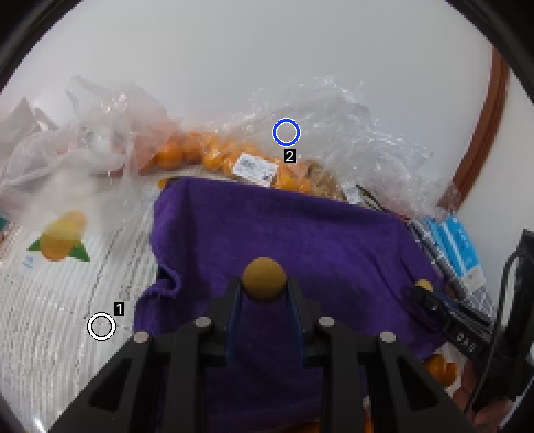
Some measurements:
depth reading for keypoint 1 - 10 centimeters
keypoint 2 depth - 31 centimeters
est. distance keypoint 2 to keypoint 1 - 35 centimeters
